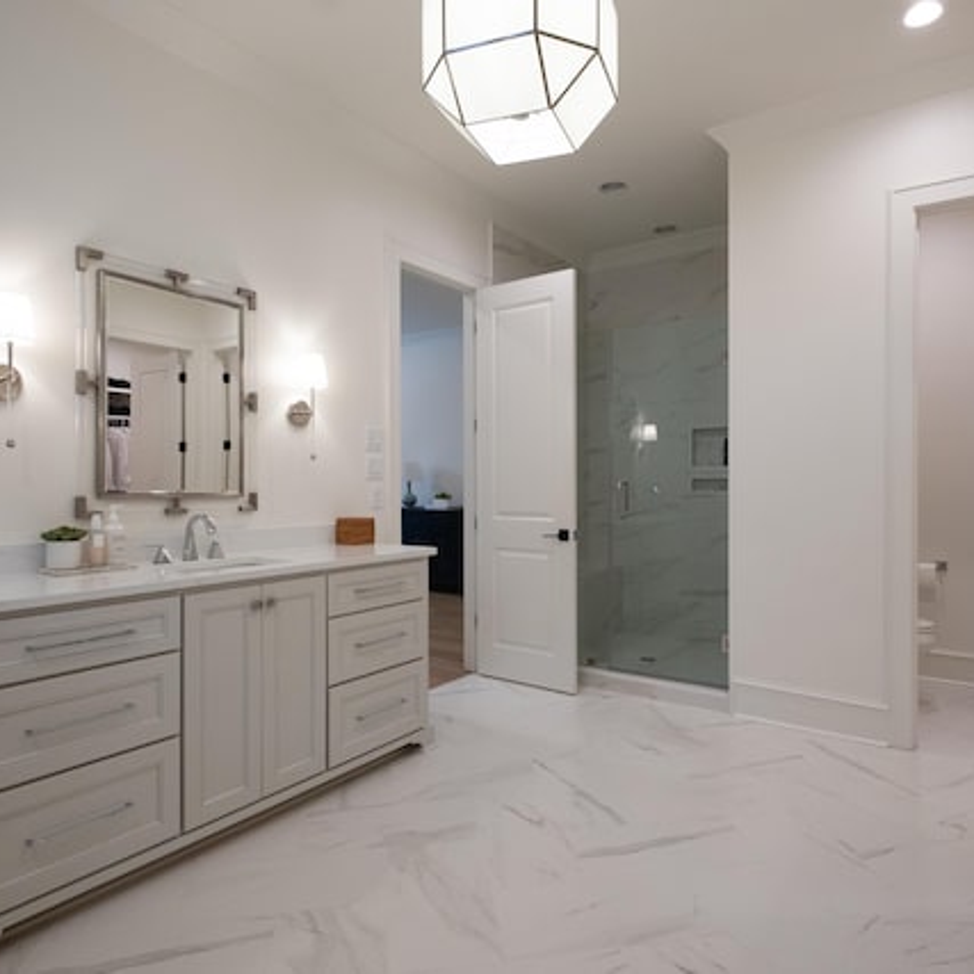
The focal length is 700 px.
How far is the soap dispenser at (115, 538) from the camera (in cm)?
233.6
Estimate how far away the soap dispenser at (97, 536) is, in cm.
223.8
